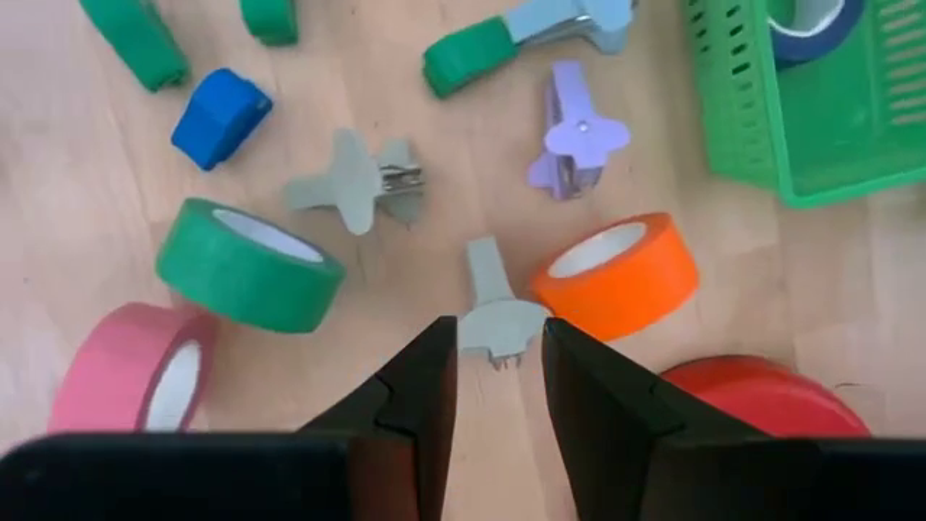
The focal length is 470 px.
Along the approach vector, what's the offset from the TCP to the orange tape roll at (617, 275)? Tell me briefly. About 5.5 centimetres, forward only.
How do I reposition the tool tip sideways and up or down so it's aimed at the blue roll at (806, 34)? Answer in a sentence. Slide 13.6 centimetres to the right and 7.7 centimetres up.
Sideways move to line up with the orange tape roll at (617, 275), please. Reply in plain English. For the orange tape roll at (617, 275): 4.4 centimetres to the right.
How big is the gap between the gripper tips and the pale grey-teal staple remover? Tell me briefly. Looks like 7.0 centimetres.
How far should I advance the hand so its fingertips are level with the blue roll at (806, 34)? Answer in a sentence. It's 12.3 centimetres.
